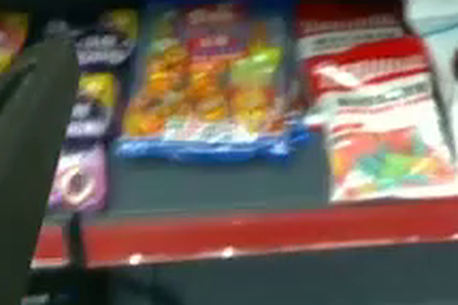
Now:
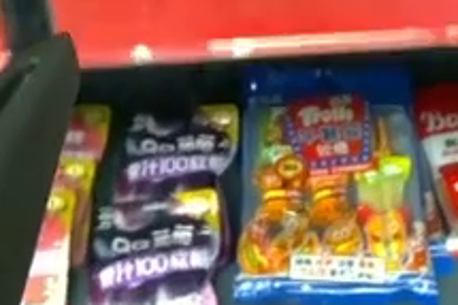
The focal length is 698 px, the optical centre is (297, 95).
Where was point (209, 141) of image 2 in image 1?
[112, 40]
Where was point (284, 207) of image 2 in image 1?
[165, 86]
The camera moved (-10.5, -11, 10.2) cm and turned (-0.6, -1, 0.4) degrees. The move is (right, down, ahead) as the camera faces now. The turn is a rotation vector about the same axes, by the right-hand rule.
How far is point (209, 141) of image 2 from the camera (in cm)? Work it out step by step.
Same point in image 1: (112, 40)
Lens distortion: small
Without the rotation = (112, 40) rotated by (0.6, 1, -0.4) degrees = (124, 34)
Parallax in y = 34 - 141 = -107 px
Pixels from centre = 34 - 95 = -61 px
Depth = (focal length × move down - pixels from centre × move ahead) / parallax = (698 × (-11) - (-61) × 10.2) / (-107) = (-7678 - (-622.2)) / (-107) = -7055.8 / (-107) = 65.9 cm
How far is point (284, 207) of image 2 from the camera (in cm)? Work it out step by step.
Same point in image 1: (165, 86)
Lens distortion: small
Without the rotation = (165, 86) rotated by (0.6, 1, -0.4) degrees = (177, 80)
Parallax in y = 80 - 207 = -127 px
Pixels from centre = 80 - 95 = -15 px
Depth = (focal length × move down - pixels from centre × move ahead) / parallax = (698 × (-11) - (-15) × 10.2) / (-127) = (-7678 - (-153)) / (-127) = -7525 / (-127) = 59.3 cm
